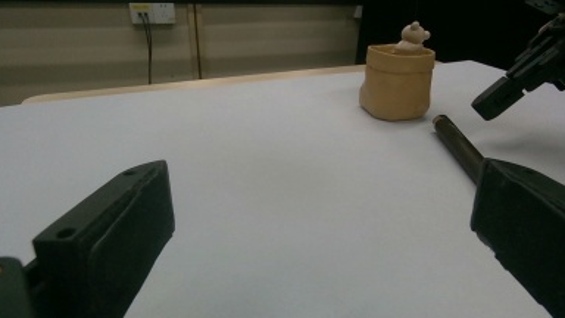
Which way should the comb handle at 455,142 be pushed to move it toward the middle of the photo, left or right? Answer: Left.
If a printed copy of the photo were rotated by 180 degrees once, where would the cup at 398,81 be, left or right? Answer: Left.
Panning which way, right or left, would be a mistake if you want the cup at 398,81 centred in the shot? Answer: Left.
